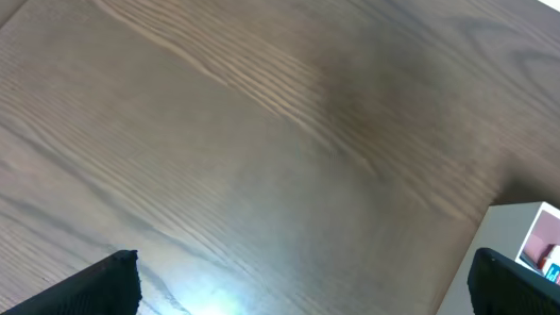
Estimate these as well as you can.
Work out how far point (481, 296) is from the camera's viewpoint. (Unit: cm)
8.7 centimeters
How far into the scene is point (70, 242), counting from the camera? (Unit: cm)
40.7 centimeters
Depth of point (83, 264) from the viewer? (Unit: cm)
40.2 centimeters
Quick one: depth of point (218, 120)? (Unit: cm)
43.4 centimeters
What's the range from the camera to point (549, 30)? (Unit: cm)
46.0 centimeters
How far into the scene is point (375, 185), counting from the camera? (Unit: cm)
41.9 centimeters
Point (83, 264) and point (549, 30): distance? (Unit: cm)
67.8 centimeters
